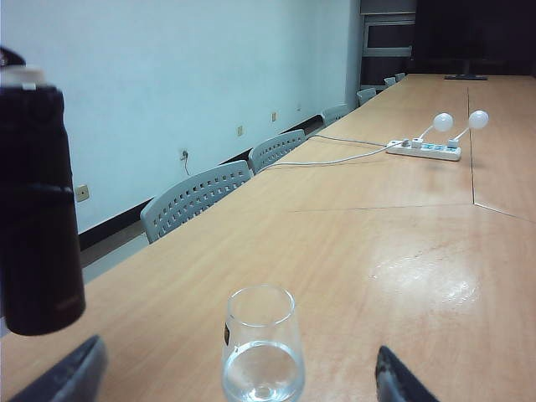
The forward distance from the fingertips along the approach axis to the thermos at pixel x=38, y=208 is 0.178 m.
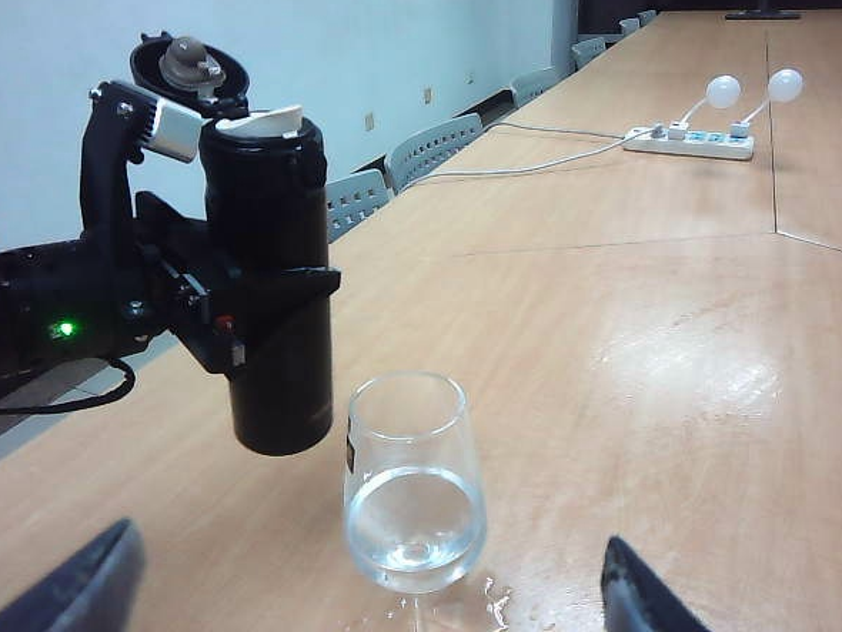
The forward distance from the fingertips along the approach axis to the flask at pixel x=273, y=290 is 0.234 m.
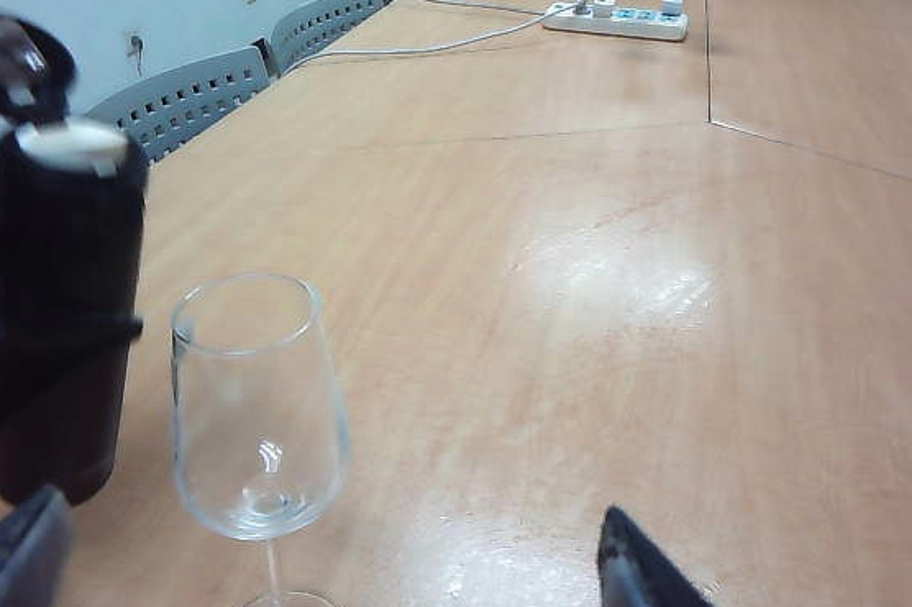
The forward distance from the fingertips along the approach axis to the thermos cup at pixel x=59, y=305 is 0.199 m.
